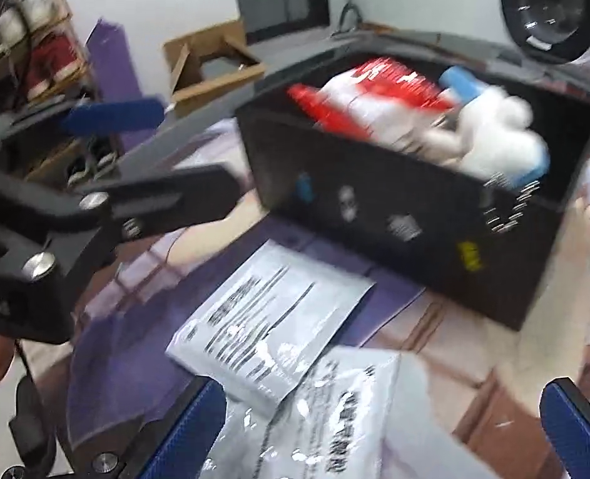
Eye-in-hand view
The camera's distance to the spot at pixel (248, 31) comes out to 2.10 m.
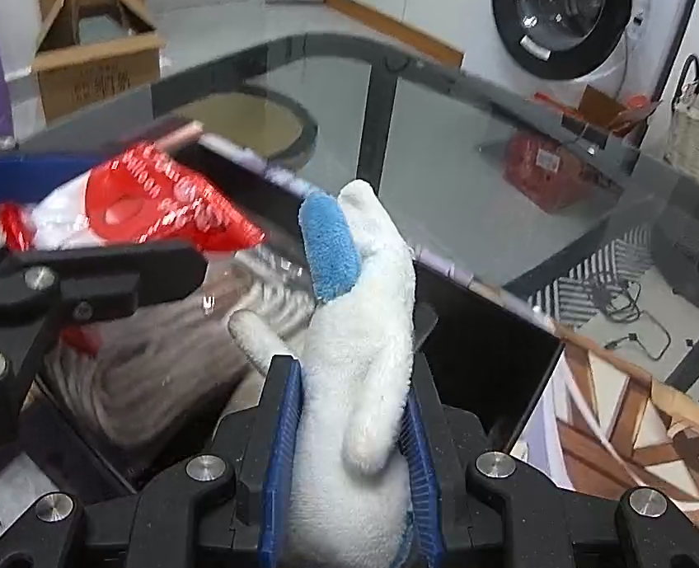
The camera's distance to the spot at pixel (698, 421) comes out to 0.22 m.
